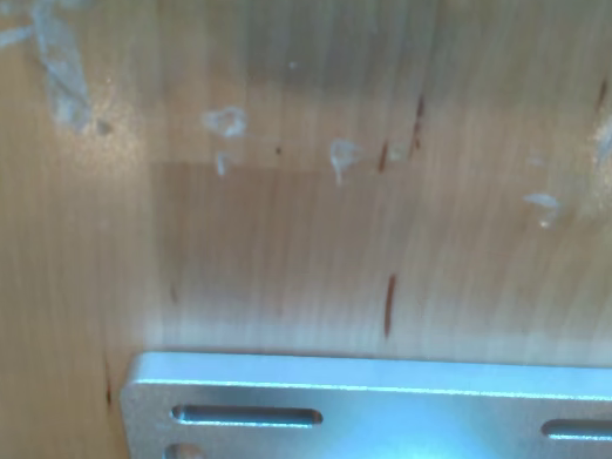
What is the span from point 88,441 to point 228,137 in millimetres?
86

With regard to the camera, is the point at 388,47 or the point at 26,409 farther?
the point at 26,409

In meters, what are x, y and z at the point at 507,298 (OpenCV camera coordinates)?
(0.038, 0.013, 0.135)

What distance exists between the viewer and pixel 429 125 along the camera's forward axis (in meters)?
0.114

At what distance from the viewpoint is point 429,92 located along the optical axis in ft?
0.362

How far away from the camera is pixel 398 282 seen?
0.437 ft

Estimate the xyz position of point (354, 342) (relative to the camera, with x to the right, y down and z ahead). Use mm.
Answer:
(10, 22, 142)

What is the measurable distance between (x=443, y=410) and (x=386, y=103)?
6.6 centimetres

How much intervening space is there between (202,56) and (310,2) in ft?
0.059

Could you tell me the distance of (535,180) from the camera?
12.0cm

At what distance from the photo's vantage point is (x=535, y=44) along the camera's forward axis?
0.106 meters

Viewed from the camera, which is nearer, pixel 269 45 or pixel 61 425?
pixel 269 45

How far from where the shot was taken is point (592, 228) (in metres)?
0.125

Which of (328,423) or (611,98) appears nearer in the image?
(611,98)

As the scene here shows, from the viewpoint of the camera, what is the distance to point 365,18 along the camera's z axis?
0.104 m

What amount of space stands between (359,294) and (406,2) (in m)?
0.055

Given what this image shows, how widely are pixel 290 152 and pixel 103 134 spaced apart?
0.099 ft

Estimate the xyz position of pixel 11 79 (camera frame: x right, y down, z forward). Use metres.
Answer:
(-0.045, -0.023, 0.110)

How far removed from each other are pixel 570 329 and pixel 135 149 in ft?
0.290

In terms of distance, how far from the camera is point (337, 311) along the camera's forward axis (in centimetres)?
13.8

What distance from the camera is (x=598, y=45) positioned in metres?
0.106
